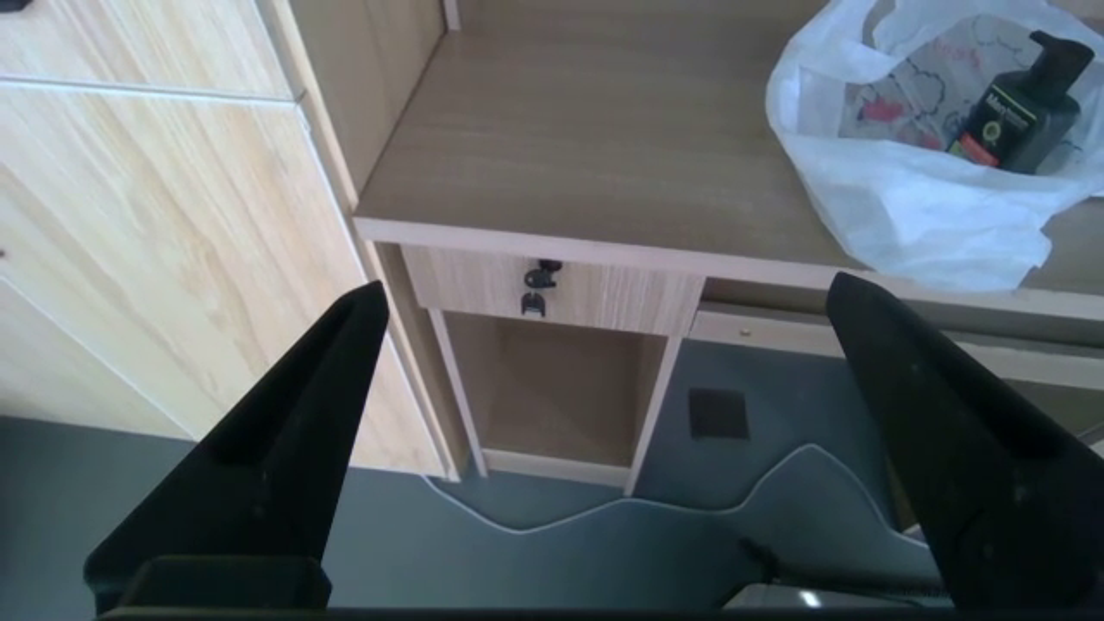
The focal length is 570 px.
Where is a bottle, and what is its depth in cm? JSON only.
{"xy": [1025, 112], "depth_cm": 44.6}
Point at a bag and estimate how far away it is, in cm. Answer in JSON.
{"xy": [934, 216], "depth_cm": 41.5}
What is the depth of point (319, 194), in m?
0.49
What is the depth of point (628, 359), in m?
1.08
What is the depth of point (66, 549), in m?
1.03
